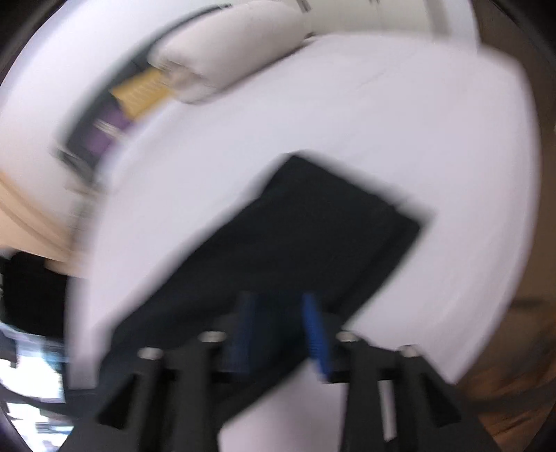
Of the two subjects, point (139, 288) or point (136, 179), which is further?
point (136, 179)

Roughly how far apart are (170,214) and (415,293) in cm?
45.0

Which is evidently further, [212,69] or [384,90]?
[212,69]

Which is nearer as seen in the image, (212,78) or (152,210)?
(152,210)

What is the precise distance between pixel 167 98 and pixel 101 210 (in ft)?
3.234

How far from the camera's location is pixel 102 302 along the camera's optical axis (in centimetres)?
43.5

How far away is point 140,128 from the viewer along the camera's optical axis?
1.211 meters

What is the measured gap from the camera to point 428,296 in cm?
14.0

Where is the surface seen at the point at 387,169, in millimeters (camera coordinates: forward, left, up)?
(217, -126, 82)

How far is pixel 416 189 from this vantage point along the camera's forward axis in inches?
7.35

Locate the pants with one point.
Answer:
[330,226]

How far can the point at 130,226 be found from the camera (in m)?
0.534

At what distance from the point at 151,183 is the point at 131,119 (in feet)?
3.902

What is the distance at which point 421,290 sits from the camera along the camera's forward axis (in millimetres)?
145

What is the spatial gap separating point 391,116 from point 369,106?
0.055 metres

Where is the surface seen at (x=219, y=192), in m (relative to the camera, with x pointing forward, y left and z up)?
(0.357, 0.103, 0.083)

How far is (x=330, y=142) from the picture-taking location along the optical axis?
0.286m

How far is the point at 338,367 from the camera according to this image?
6.2 centimetres
